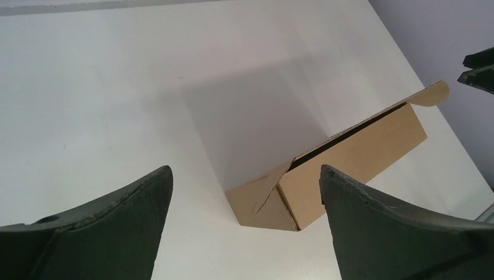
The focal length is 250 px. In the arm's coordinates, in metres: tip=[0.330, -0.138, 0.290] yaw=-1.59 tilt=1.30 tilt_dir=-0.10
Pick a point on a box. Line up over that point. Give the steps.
Box: at (275, 203)
Spot straight below the gripper: (194, 218)
Error right in the picture ≈ 0.070 m
Error up in the picture ≈ 0.001 m
Picture right, in the arm's axes = (cos(yaw), sin(yaw)) = (cos(-1.59), sin(-1.59)) = (-0.019, -1.000)
Picture up, in the arm's axes = (-sin(yaw), cos(yaw)) = (1.000, -0.019)
Move = error right × picture right + error up × picture up = 0.070 × (-0.019, -1.000) + 0.001 × (1.000, -0.019) = (0.000, -0.070) m
Target = tip + move = (0.330, -0.138) + (0.000, -0.070) = (0.330, -0.208) m
Distance to move = √(0.000² + (-0.070)²) = 0.070 m
Lined up already (within 0.02 m)? 0.070 ≥ 0.02, so no
